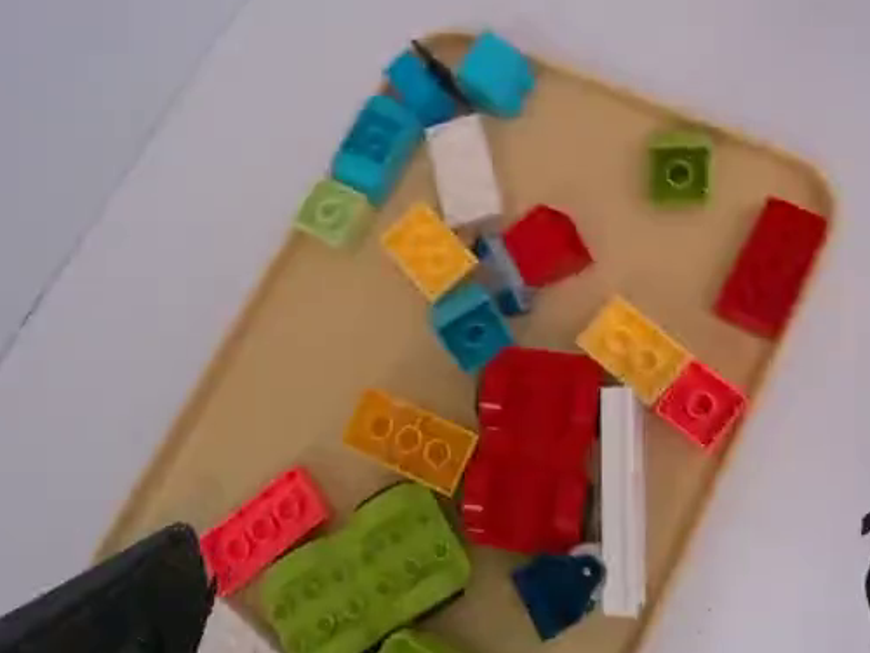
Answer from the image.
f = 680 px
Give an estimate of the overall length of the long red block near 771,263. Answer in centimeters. 6.6
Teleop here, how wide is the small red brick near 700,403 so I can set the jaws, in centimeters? 3.4
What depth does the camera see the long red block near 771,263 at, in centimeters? 33.2
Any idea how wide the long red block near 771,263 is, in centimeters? 3.4
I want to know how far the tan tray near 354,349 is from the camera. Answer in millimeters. 375
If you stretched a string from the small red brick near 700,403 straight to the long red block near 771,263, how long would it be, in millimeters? 77
